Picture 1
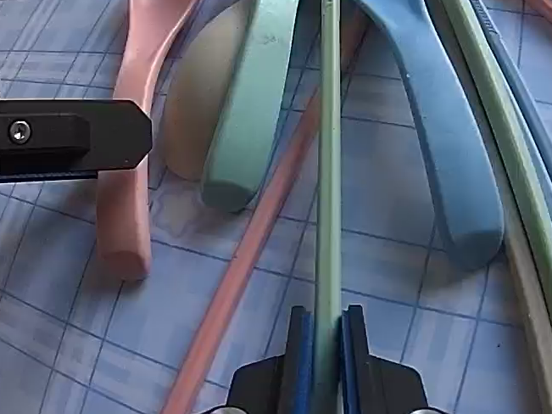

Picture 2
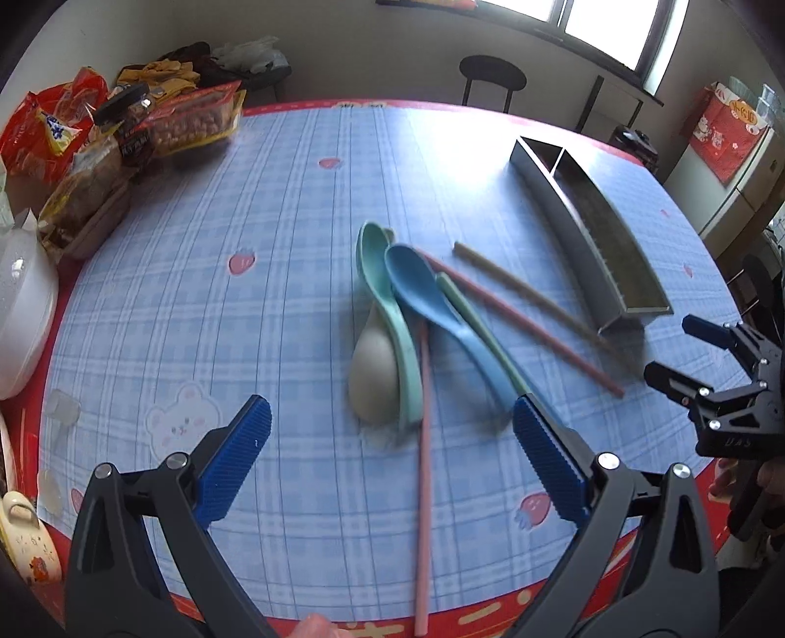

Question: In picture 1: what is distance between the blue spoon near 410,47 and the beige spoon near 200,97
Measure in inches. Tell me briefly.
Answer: Best guess: 2.5 inches.

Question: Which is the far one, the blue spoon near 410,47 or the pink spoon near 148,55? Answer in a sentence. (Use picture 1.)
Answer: I think the pink spoon.

